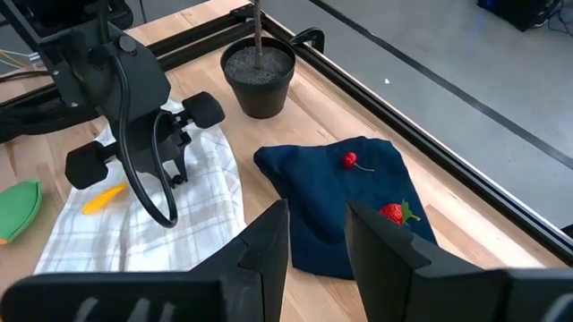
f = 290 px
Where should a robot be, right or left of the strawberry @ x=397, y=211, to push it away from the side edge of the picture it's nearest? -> Right.
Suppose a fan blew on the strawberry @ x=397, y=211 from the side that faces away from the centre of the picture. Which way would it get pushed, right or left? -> Left.
